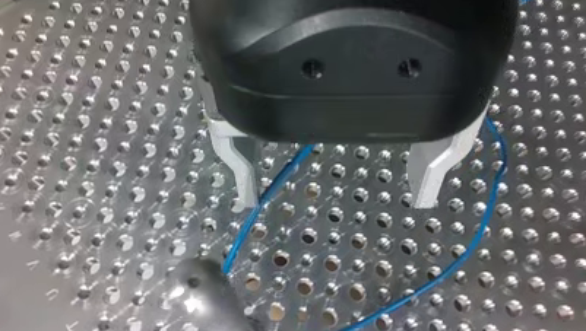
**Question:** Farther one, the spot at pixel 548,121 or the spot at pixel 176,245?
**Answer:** the spot at pixel 548,121

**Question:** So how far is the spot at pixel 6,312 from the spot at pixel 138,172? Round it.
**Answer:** approximately 10 centimetres

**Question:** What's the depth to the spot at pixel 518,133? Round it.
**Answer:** approximately 28 centimetres

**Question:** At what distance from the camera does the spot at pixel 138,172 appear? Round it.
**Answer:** approximately 26 centimetres

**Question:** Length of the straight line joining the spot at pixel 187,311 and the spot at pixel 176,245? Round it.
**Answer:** approximately 4 centimetres

